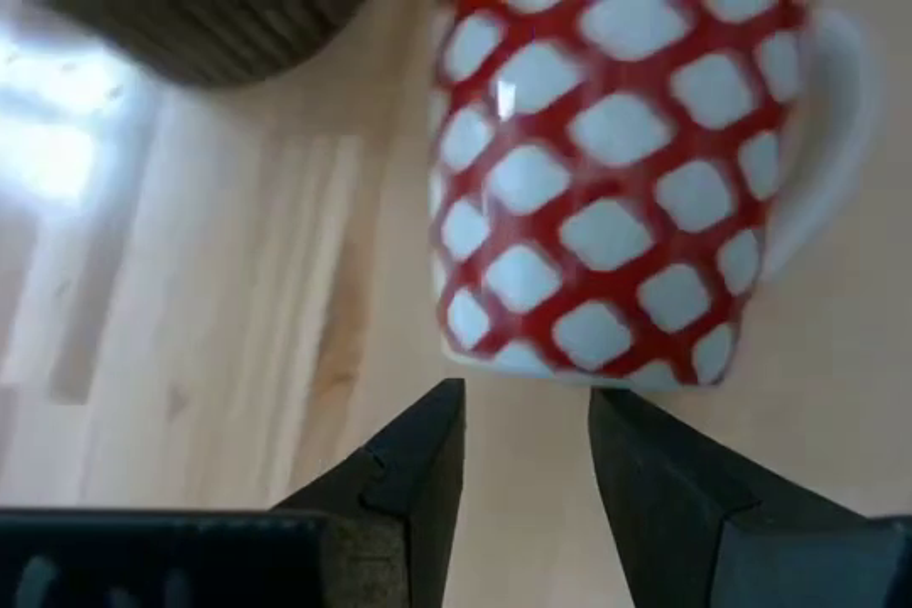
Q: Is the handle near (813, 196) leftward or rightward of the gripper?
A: right
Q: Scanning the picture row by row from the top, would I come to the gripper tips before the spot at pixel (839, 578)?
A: yep
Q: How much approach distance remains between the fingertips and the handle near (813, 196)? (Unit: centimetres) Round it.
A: ~6 centimetres
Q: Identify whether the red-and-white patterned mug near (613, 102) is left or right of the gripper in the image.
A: right
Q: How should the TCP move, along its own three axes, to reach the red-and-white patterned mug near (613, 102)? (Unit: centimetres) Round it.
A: right 1 centimetre, up 6 centimetres, forward 1 centimetre
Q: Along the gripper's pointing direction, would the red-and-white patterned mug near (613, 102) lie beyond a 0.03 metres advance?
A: nope
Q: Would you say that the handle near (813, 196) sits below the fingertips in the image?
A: nope
